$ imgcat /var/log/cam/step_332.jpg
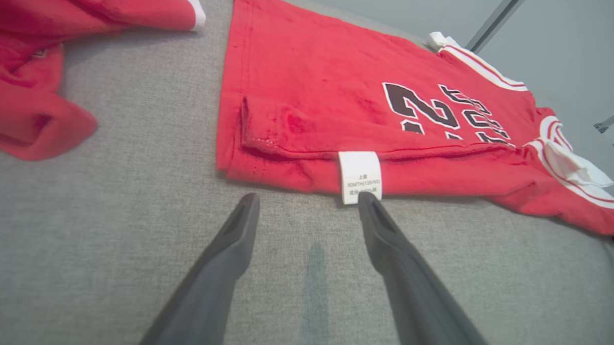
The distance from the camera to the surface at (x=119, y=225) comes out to 0.109 metres.
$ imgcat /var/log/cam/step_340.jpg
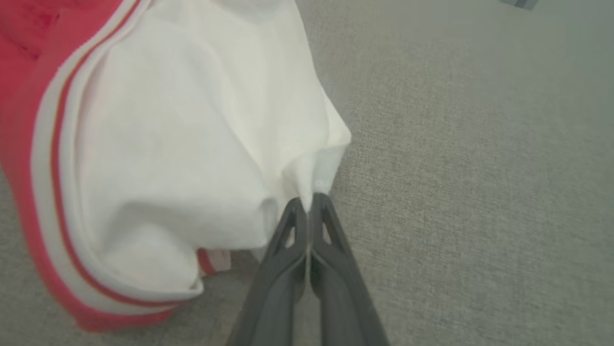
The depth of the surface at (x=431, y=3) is 0.260 metres.
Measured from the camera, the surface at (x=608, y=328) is 0.118 metres away.
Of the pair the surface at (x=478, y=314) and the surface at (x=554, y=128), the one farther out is the surface at (x=554, y=128).
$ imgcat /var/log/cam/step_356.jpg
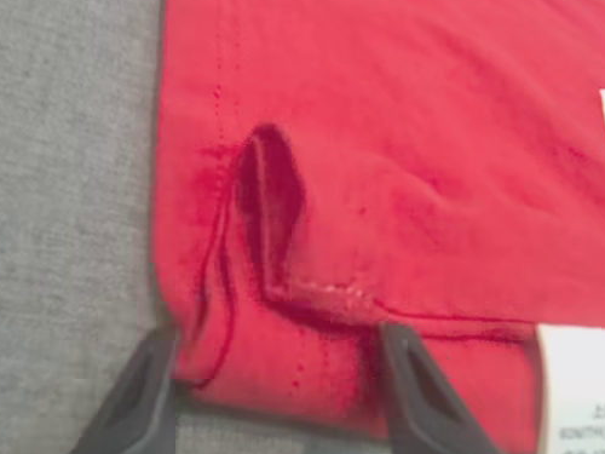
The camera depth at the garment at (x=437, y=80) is 0.167 metres.
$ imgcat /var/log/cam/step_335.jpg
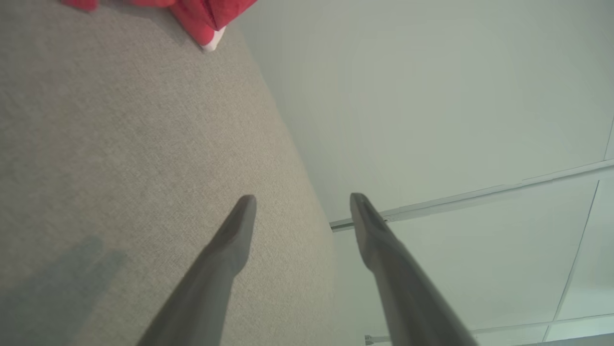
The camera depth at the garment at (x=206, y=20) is 0.187 metres.
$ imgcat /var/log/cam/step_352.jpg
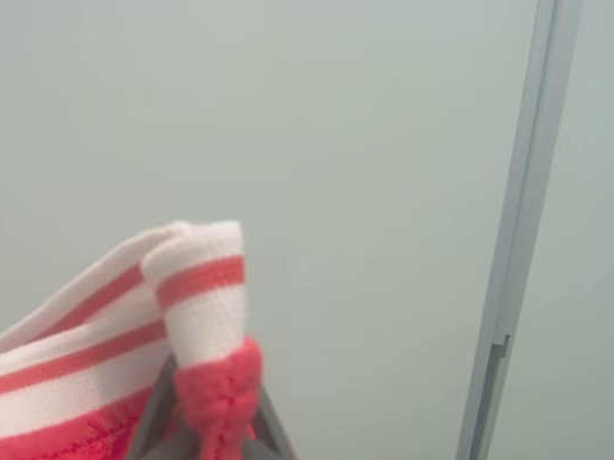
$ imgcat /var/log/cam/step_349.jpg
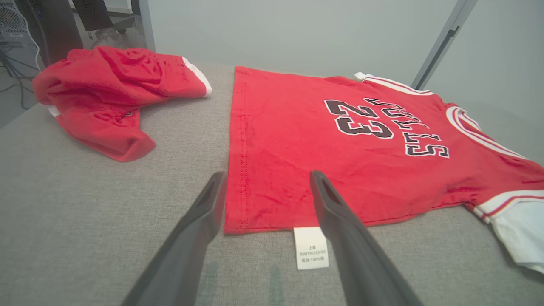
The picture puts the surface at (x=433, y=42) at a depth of 0.691 metres.
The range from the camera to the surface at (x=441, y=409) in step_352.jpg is 0.814 metres.
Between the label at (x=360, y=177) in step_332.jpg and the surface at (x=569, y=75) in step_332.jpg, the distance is 1.210 metres.
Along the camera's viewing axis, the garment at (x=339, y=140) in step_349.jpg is 0.252 metres out.
